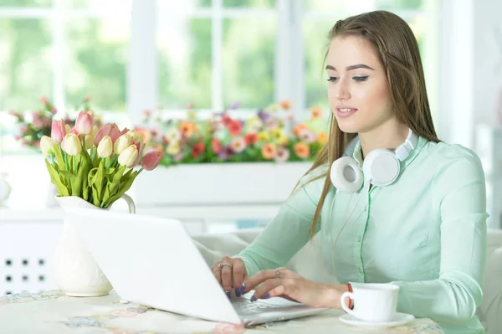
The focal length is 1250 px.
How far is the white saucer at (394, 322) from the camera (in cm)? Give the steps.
Endpoints: (339, 320), (415, 318)
Physical size ≈ 12.4 cm
Size in the image = √((415 - 339)² + (320 - 318)²) = 76 px
Depth = focal length · physical size / size in the image = 1250 · 12.4 / 76 = 203.9 cm
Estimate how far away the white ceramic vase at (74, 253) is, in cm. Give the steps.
Endpoints: (78, 197), (78, 297)
Physical size ≈ 20.0 cm
Size in the image = 297 - 197 = 100 px
Depth = focal length · physical size / size in the image = 1250 · 20.0 / 100 = 250.0 cm
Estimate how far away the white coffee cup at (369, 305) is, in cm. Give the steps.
Endpoints: (340, 301), (397, 303)
Physical size ≈ 9.2 cm
Size in the image = √((397 - 340)² + (303 - 301)²) = 57 px
Depth = focal length · physical size / size in the image = 1250 · 9.2 / 57 = 201.8 cm
